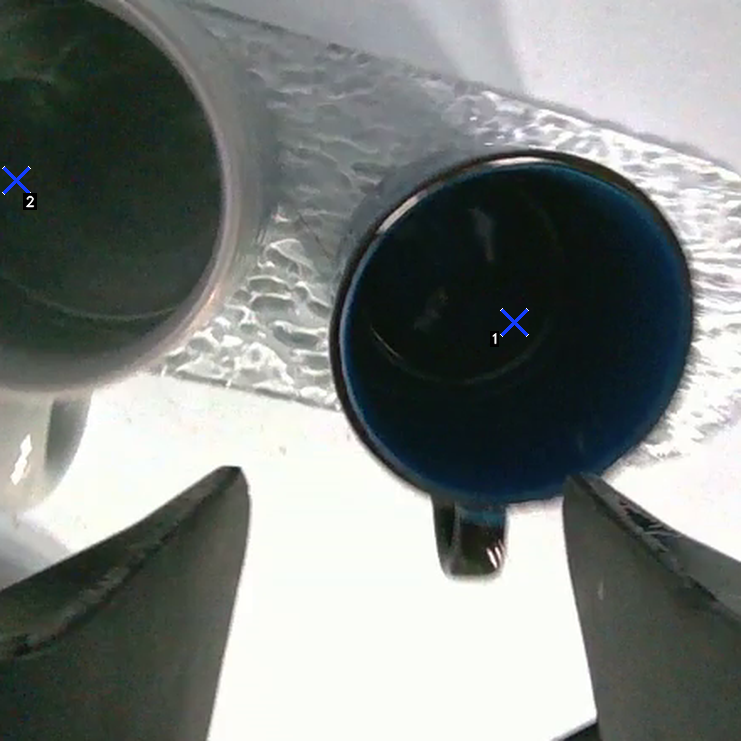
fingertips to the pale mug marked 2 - 159 mm
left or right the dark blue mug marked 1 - right
